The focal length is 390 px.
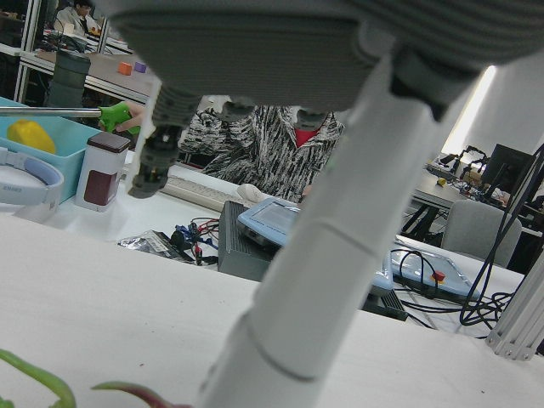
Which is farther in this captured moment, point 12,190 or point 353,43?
point 12,190

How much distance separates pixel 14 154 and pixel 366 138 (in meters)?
0.72

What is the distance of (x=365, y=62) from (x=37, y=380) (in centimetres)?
32.7

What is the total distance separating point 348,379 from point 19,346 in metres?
0.30

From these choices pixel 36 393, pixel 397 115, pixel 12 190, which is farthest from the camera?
pixel 12 190

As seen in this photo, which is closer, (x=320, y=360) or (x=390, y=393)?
(x=320, y=360)

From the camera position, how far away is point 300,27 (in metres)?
0.08

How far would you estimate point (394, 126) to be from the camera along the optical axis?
0.224 feet

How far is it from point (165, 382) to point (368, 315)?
30.1cm

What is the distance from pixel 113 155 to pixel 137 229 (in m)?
0.14

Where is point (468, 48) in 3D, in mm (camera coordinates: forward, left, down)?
(62, -31, -24)

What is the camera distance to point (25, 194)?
1.848 ft

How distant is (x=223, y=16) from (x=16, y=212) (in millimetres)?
584

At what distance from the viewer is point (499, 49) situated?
0.06 metres

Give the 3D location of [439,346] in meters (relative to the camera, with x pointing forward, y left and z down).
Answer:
(0.529, -0.223, 0.194)

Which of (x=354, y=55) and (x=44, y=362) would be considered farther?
(x=44, y=362)

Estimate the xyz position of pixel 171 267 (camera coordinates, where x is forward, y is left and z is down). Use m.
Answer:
(0.483, 0.125, 0.080)

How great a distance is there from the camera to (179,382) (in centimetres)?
33.0

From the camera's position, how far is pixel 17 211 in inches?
21.53

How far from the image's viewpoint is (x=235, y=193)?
100.1 centimetres

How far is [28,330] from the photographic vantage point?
13.02 inches

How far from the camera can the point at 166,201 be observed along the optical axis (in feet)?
2.85

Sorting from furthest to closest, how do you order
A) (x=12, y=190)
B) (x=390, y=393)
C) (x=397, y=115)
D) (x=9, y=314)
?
(x=12, y=190) → (x=390, y=393) → (x=9, y=314) → (x=397, y=115)
